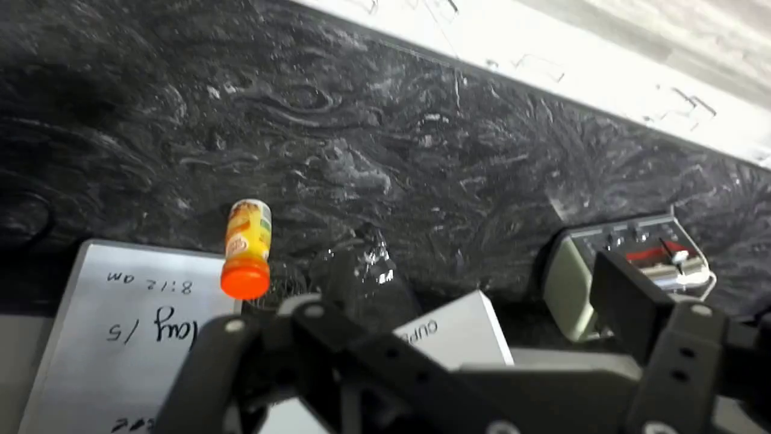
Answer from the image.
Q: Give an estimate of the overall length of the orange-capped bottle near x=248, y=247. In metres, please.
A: 0.176 m.
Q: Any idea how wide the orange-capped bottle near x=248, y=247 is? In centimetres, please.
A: 7.1 cm.
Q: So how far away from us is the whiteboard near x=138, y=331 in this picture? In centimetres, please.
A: 74.6 cm.
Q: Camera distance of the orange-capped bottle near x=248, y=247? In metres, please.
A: 0.715 m.
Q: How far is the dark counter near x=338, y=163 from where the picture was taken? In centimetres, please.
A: 75.0 cm.
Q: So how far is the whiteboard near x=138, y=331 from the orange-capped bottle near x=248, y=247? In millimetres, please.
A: 244 mm.
